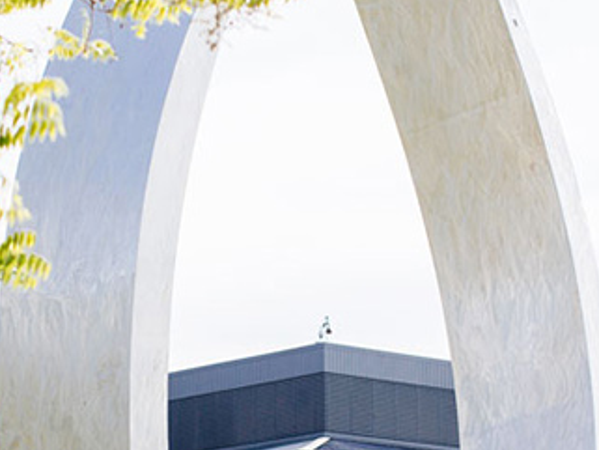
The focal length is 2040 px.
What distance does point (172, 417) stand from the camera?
52.7 metres

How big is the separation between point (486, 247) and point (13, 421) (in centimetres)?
408

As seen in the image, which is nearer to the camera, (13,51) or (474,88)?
(13,51)

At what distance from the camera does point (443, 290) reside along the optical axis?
1618 cm

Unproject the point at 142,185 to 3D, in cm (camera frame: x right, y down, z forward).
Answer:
(-106, -26, 1387)

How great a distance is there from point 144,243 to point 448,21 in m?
3.17

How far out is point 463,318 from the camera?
16.0 metres

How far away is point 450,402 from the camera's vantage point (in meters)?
51.4

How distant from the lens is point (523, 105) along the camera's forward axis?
1537 cm

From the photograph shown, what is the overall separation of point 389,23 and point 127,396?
3.89m

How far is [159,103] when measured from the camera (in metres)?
14.0

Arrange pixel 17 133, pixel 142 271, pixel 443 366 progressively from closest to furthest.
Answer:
pixel 17 133 < pixel 142 271 < pixel 443 366

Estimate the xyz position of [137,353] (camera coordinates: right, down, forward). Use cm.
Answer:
(-108, 85, 1361)

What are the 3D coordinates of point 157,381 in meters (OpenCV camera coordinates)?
(-0.95, 1.05, 13.78)

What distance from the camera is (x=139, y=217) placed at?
13796 millimetres

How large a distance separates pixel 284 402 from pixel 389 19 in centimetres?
3429

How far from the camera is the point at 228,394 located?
50718 millimetres

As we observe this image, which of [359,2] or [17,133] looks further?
[359,2]

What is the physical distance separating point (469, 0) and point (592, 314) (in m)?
2.56

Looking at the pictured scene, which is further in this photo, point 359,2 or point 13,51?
point 359,2

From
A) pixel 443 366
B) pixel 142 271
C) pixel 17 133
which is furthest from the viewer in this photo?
pixel 443 366

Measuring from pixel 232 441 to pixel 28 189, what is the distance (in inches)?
1425

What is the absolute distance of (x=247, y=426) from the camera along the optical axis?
1975 inches
